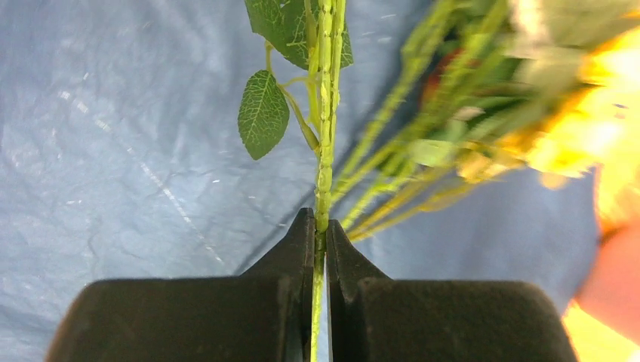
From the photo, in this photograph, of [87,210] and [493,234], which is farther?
[493,234]

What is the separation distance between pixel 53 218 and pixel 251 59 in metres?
0.137

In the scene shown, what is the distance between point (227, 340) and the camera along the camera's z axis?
0.030m

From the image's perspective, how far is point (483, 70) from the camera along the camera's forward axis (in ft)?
0.632

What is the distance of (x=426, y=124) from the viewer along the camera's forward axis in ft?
0.655

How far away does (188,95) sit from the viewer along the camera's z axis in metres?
0.174

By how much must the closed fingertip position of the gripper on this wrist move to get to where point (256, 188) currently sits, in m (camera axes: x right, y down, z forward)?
(-0.043, -0.016, 0.058)

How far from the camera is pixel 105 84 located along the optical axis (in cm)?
16.0

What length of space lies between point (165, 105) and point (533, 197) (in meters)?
0.314

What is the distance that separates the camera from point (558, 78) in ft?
0.596

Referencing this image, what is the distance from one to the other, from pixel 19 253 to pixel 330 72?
19.3cm

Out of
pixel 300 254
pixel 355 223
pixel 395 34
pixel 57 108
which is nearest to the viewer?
pixel 300 254

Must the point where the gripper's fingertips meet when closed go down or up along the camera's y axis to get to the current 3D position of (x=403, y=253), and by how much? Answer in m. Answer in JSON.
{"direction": "down", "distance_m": 0.038}

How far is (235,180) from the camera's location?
0.657ft

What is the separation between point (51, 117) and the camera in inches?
6.17

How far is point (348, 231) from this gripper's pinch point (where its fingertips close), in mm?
92

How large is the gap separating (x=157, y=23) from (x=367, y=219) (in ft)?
0.574

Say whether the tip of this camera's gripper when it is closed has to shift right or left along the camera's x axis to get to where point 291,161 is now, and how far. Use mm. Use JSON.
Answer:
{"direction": "left", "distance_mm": 21}

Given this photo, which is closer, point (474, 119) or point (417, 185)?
point (474, 119)

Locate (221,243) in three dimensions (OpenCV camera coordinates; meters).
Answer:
(-0.068, 0.039, 0.212)

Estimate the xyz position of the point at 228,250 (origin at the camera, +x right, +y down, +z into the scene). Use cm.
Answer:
(-6.4, 4.3, 21.5)

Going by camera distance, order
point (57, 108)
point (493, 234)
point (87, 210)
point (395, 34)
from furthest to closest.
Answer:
1. point (493, 234)
2. point (395, 34)
3. point (87, 210)
4. point (57, 108)

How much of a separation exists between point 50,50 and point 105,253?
11.0 cm

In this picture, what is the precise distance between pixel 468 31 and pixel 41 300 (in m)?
0.290

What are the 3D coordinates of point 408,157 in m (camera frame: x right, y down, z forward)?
(0.052, -0.017, 0.204)

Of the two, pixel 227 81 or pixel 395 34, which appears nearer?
pixel 227 81

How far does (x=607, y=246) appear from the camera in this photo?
0.372 m
